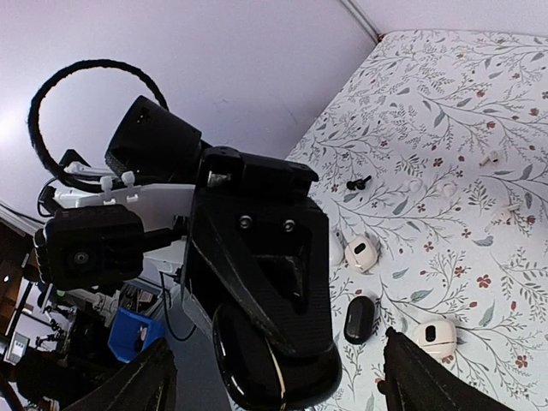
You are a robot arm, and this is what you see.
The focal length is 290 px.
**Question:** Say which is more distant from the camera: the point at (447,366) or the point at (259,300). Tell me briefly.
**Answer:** The more distant is the point at (447,366).

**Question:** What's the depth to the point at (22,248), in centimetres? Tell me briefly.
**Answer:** The depth is 72 cm.

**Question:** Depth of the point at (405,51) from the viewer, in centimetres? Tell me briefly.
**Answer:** About 58 cm.

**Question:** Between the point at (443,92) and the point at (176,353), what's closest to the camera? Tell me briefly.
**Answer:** It's the point at (443,92).

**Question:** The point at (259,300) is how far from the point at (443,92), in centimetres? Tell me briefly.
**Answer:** I get 52 cm.

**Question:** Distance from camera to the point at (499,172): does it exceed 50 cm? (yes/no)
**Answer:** no

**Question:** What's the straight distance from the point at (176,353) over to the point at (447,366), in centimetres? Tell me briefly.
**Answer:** Estimated: 66 cm.

